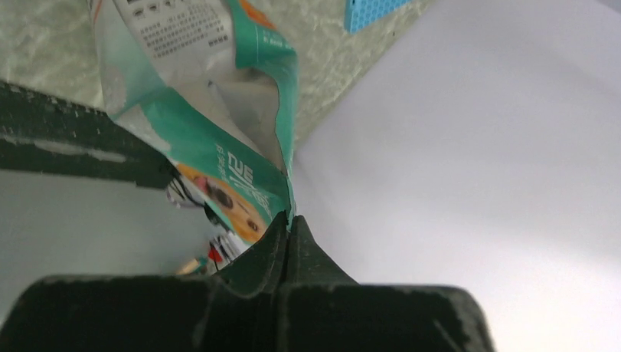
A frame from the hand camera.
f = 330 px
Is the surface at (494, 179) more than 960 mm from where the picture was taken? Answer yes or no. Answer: no
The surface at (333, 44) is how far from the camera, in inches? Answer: 25.2 in
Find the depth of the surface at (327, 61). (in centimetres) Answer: 67.0 cm
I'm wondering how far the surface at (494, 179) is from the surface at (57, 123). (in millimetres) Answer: 772 mm
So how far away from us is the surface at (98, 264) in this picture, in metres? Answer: 0.679 m
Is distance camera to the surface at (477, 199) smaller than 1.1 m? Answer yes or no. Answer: yes
